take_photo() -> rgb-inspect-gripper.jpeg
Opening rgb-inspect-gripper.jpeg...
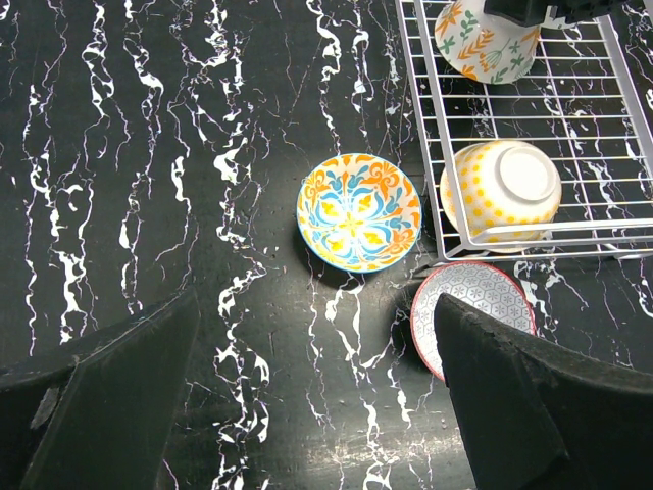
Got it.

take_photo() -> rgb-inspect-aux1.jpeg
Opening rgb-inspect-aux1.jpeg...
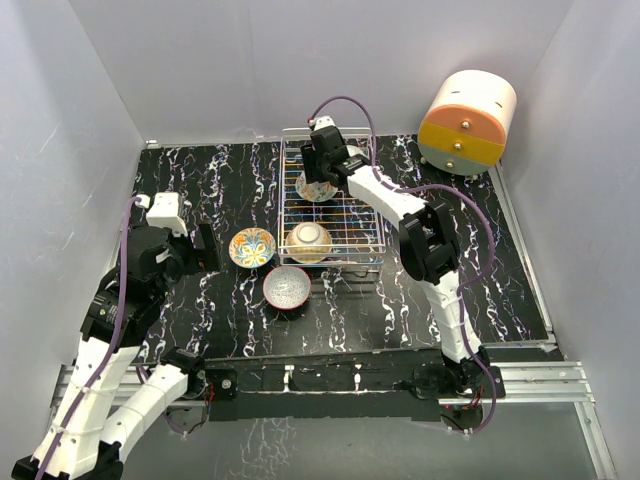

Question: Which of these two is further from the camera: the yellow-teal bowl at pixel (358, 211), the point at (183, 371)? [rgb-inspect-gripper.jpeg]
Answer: The yellow-teal bowl at pixel (358, 211).

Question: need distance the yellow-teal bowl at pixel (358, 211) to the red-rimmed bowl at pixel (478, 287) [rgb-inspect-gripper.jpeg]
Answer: ~5.7in.

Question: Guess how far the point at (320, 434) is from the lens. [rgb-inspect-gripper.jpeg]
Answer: ~14.9in.

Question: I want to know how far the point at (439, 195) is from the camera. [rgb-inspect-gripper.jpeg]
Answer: ~17.2in.

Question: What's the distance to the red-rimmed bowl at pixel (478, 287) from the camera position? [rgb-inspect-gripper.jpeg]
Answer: ~15.7in.

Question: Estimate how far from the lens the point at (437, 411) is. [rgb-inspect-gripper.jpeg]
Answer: ~15.5in.

